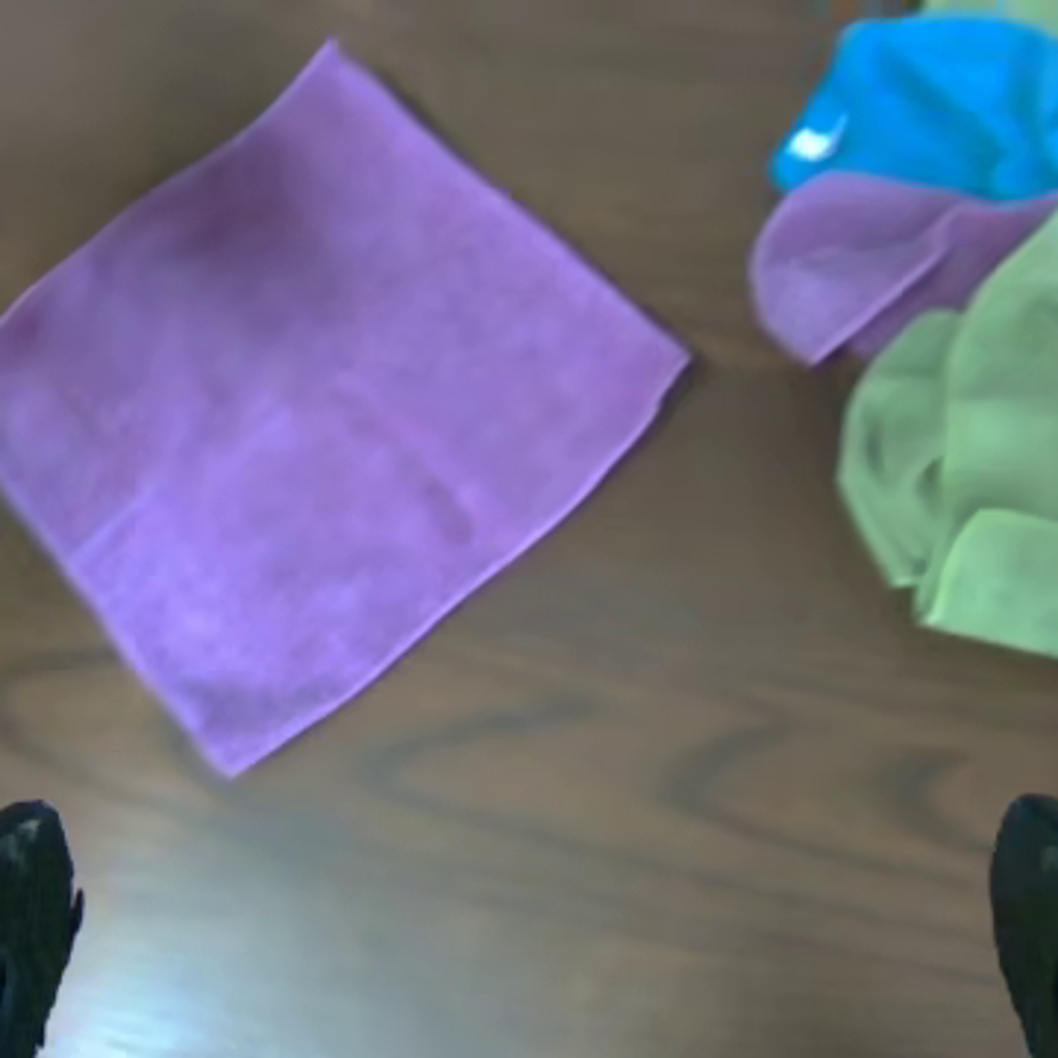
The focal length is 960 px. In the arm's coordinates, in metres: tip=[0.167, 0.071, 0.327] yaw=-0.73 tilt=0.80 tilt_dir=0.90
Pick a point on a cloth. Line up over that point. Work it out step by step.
Cloth: at (312, 392)
Going straight down, the gripper lands at: (566, 894)
Gap right in the picture ≈ -0.130 m
Gap up in the picture ≈ 0.242 m
Picture right, in the arm's axes = (cos(yaw), sin(yaw)) = (cos(-0.73), sin(-0.73)) = (0.745, -0.667)
Picture up, in the arm's axes = (-sin(yaw), cos(yaw)) = (0.667, 0.745)
Move = gap right × picture right + gap up × picture up = -0.130 × (0.745, -0.667) + 0.242 × (0.667, 0.745) = (0.065, 0.267) m
Goal = tip + move = (0.167, 0.071) + (0.065, 0.267) = (0.232, 0.338) m
Length of the move = √(0.065² + 0.267²) = 0.275 m
Already lined up (within 0.02 m)? 0.275 ≥ 0.02, so no
